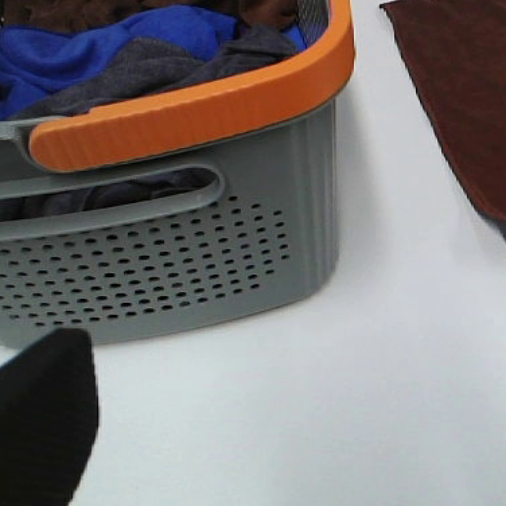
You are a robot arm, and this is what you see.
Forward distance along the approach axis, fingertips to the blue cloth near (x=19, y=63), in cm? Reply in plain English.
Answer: Ignoring sideways offset, the blue cloth near (x=19, y=63) is ahead of the fingertips along the tool axis by 36.1 centimetres.
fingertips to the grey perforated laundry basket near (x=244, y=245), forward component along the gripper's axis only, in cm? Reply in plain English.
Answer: Only counting the approach direction, the grey perforated laundry basket near (x=244, y=245) is forward of the fingertip plane by 22.5 centimetres.
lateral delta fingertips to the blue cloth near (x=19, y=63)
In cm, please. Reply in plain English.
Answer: Measured left/right from the fingertips, the blue cloth near (x=19, y=63) sits 20.7 centimetres left.
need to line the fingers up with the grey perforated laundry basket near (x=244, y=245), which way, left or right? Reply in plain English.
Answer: Horizontally, the grey perforated laundry basket near (x=244, y=245) is offset from the gripper to the left.
